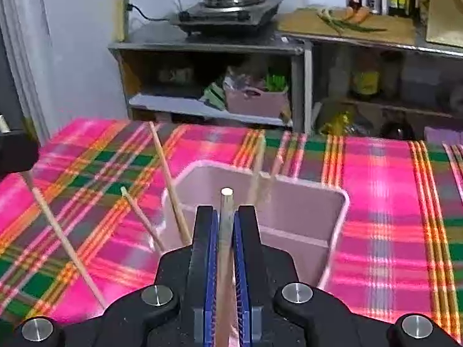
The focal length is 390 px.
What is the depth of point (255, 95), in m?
1.315
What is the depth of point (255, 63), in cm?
133.7
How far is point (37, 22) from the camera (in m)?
1.153
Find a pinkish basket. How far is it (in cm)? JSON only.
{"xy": [253, 101], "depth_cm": 133.0}
